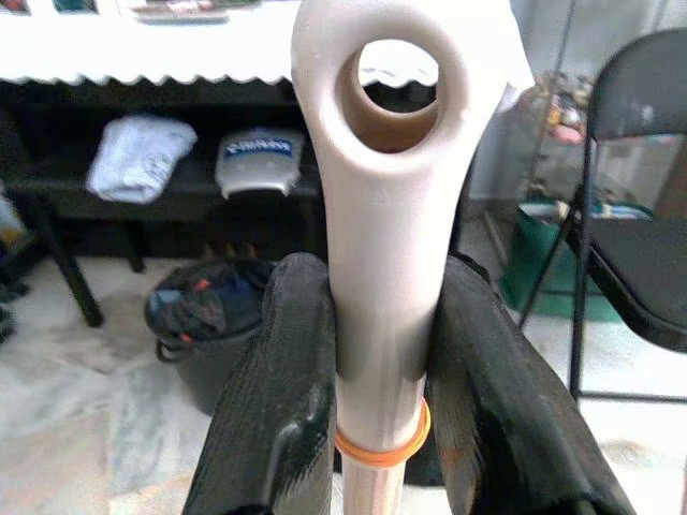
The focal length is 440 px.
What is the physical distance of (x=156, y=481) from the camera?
2.721 ft

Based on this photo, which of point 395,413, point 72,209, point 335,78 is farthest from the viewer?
point 72,209

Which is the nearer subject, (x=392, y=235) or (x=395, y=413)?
(x=392, y=235)

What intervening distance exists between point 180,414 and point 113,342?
0.325 metres

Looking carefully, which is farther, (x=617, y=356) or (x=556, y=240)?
(x=617, y=356)

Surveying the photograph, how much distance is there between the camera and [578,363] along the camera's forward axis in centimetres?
77.5

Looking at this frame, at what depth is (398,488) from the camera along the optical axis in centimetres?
14.3

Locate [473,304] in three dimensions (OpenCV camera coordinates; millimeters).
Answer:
(22, 9, 75)

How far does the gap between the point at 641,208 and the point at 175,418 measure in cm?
127.4

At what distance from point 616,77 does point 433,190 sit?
0.858 metres

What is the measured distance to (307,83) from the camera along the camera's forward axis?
6.2cm

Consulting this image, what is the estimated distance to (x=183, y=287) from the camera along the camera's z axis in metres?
0.884

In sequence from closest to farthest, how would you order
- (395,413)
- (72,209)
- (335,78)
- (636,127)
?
(335,78), (395,413), (636,127), (72,209)

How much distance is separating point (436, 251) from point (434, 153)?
18 mm

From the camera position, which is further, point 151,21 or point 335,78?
point 151,21

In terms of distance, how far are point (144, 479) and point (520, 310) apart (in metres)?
0.947

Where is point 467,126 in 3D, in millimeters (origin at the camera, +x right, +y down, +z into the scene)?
(17, -18, 61)

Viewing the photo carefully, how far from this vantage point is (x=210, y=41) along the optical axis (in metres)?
0.779

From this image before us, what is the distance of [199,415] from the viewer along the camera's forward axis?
3.075ft

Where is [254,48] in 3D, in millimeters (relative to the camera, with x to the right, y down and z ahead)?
(-166, -365, 778)

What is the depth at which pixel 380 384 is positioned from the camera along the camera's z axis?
89 millimetres

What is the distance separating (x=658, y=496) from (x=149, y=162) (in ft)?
3.765

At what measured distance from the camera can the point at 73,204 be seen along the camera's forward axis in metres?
0.910
